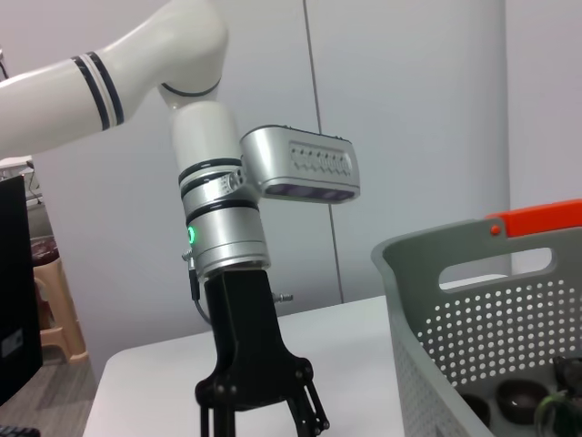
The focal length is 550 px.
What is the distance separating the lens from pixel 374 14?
72.1 cm

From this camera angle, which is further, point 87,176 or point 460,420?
point 87,176

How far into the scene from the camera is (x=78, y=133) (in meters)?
0.41

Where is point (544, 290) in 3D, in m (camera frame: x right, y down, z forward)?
(0.231, 0.064, 0.518)

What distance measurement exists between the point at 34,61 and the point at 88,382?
165.6cm

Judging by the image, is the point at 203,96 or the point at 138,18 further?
the point at 138,18

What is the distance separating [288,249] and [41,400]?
5.352 ft

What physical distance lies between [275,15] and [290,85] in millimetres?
89

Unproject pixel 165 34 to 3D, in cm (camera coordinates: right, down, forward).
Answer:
(-9.9, -14.1, 41.7)

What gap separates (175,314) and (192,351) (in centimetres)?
11.2

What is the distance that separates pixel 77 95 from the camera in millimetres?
391

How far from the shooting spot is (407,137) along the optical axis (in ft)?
2.54

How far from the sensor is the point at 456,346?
51.1 centimetres

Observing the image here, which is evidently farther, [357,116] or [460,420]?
[357,116]

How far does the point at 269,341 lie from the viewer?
39.8 cm

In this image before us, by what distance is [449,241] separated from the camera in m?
0.49

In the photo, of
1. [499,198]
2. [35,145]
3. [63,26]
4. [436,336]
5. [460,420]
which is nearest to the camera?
[460,420]

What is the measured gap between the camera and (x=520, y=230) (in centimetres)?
49.8

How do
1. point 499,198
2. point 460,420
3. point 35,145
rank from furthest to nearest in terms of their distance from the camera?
1. point 499,198
2. point 35,145
3. point 460,420

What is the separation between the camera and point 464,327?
50.8 cm

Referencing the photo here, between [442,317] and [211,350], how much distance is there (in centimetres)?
33.9

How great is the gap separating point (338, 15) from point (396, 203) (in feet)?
0.89

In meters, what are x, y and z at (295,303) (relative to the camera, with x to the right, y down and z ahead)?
(-0.002, 0.124, 0.836)
